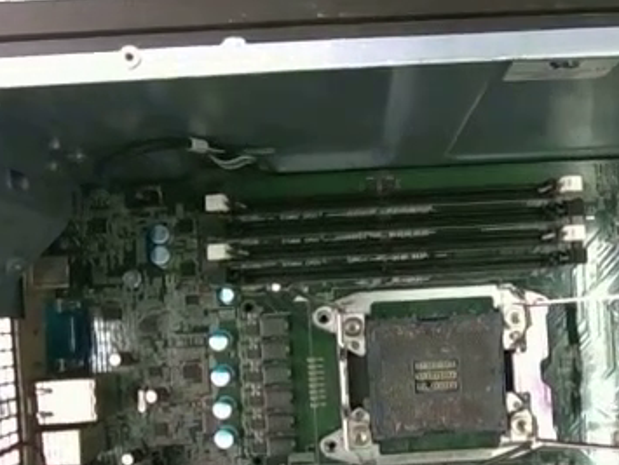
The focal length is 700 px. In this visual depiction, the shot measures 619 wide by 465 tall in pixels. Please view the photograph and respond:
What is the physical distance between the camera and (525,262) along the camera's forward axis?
29.2 cm

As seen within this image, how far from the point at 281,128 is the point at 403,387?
0.123 m

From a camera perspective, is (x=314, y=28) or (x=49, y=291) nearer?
(x=314, y=28)

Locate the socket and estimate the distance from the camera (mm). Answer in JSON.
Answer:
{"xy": [424, 380], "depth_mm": 290}

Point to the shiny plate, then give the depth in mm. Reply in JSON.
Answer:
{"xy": [609, 373], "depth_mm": 288}

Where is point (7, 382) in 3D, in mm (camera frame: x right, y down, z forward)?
(-111, 56, 261)

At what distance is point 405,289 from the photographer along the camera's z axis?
0.297m

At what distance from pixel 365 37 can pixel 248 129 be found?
0.089 m

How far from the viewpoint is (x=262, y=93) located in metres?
0.199

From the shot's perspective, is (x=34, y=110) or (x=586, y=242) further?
(x=586, y=242)

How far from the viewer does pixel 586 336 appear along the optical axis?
29.0cm

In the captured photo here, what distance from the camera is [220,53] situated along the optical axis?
15.9 cm

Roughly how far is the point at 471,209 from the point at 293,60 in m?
0.161

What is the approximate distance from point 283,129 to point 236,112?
0.024 m

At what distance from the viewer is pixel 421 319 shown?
0.964 feet

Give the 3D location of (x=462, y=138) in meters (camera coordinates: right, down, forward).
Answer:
(0.059, -0.036, 0.265)

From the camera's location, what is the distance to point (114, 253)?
0.308m

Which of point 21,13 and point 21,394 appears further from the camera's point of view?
point 21,394

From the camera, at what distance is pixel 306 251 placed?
0.299 metres
